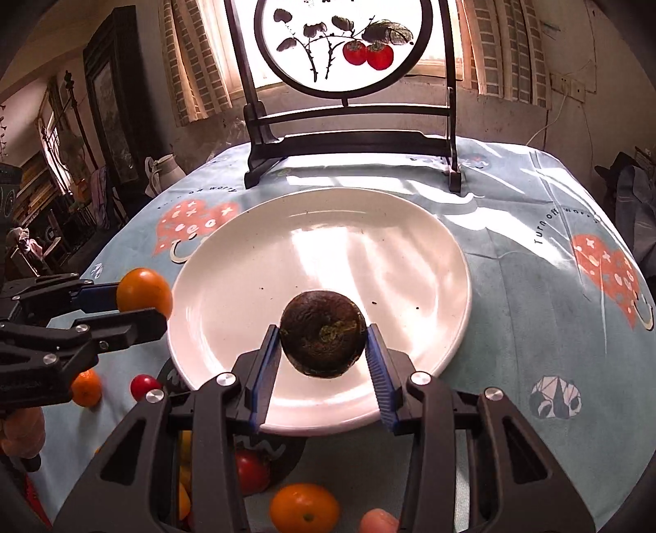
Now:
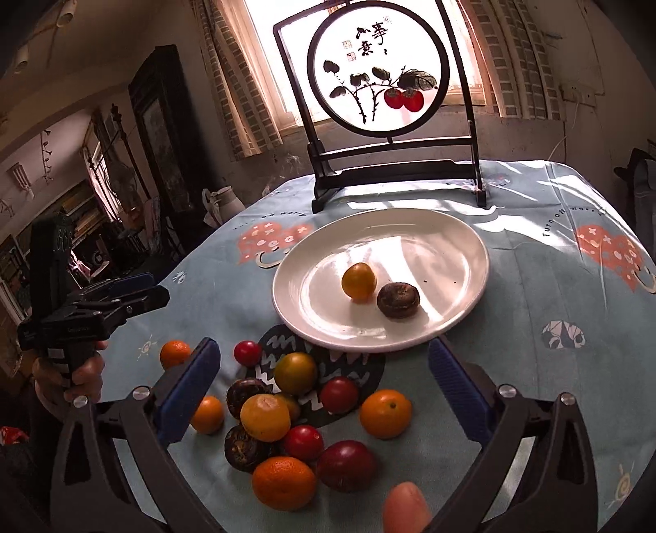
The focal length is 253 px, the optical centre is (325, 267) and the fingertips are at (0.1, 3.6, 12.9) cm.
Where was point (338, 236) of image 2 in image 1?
[264, 225]
